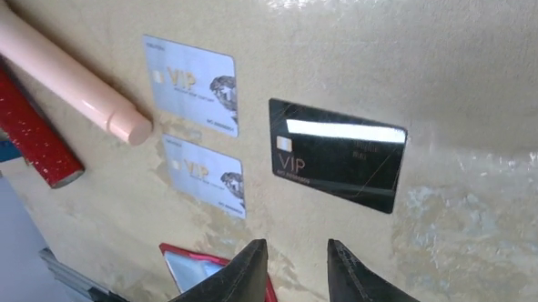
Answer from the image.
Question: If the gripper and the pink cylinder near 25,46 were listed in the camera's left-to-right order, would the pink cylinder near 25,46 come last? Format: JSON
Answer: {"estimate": "no"}

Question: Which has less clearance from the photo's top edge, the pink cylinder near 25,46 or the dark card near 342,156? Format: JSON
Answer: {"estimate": "the pink cylinder"}

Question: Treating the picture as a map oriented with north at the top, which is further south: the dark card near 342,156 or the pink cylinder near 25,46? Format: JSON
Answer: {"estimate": "the dark card"}

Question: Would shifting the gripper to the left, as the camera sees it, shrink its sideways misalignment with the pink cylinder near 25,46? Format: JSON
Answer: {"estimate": "yes"}

